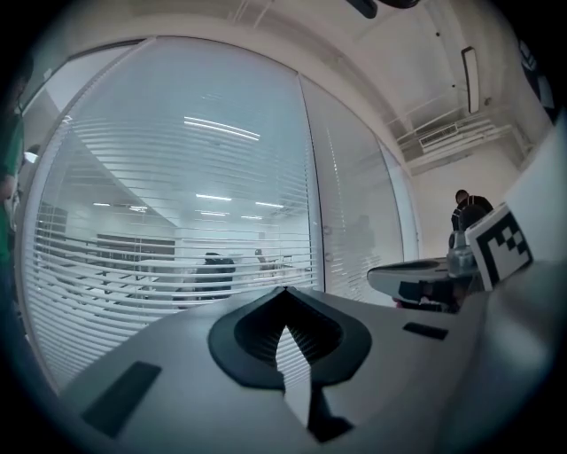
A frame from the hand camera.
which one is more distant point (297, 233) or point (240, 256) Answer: point (297, 233)
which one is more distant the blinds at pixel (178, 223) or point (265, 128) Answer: point (265, 128)
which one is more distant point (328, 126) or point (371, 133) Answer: point (371, 133)
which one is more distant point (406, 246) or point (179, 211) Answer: point (406, 246)
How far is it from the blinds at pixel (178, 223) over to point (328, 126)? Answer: 83.0 cm
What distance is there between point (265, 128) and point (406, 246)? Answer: 157.1 cm
